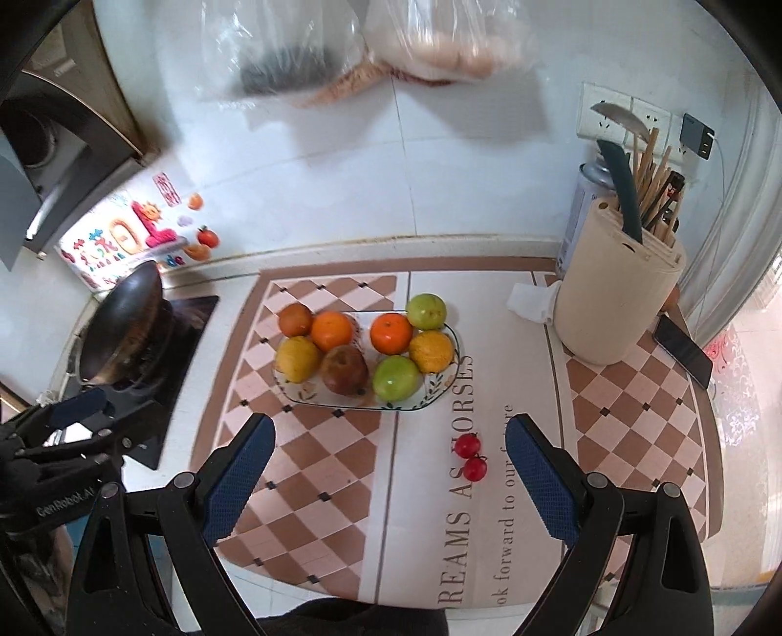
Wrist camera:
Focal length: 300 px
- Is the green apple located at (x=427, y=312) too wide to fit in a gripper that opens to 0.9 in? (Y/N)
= Y
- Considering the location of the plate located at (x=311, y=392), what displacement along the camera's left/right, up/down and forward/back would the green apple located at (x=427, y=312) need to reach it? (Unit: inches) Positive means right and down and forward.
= (-6.5, +4.4, +1.3)
